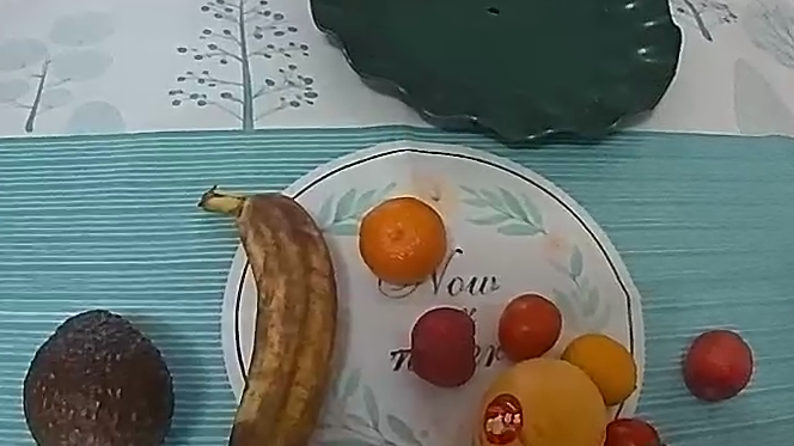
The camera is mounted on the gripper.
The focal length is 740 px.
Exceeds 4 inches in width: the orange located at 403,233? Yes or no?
no
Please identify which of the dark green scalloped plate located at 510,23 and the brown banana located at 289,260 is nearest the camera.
the brown banana
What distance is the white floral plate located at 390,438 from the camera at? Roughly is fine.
~12 inches
